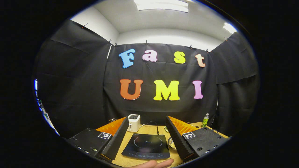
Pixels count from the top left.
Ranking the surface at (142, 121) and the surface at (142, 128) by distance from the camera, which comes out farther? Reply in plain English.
Of the two, the surface at (142, 121) and the surface at (142, 128), the farther is the surface at (142, 121).
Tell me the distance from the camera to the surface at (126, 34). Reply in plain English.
Seen from the camera, the surface at (126, 34) lies at a depth of 69.7 inches.
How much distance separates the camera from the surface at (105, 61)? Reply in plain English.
In camera coordinates, the surface at (105, 61) has a depth of 40.0 inches.
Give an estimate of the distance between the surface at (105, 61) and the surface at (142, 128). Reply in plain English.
Measured in 3D, the distance from the surface at (105, 61) to the surface at (142, 128) is 48.0 inches.
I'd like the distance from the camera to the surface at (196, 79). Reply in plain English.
From the viewpoint of this photo, the surface at (196, 79) is 37.7 inches away.
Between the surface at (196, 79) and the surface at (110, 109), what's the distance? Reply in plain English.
Measured in 3D, the distance from the surface at (196, 79) to the surface at (110, 109) is 53.6 inches.
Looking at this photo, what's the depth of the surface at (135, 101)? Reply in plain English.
The surface at (135, 101) appears at a camera distance of 37.5 inches.
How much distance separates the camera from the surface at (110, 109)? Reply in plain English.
From the lens, the surface at (110, 109) is about 36.5 inches away.
